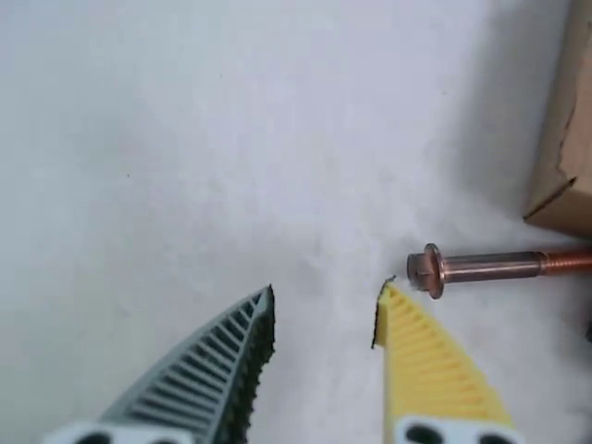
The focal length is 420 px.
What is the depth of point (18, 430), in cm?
17.6
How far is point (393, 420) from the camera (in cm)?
8.1
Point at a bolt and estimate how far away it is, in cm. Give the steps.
Position in the image: (490, 268)
Edge pixels: (406, 270), (562, 274)
Size in the image = sqrt((562 - 406)^2 + (274 - 270)^2) = 156 px
Physical size ≈ 6.3 cm
Distance from the camera = focal length * physical size / size in the image = 420 * 6.3 / 156 = 17.0 cm
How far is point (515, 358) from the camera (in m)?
0.18
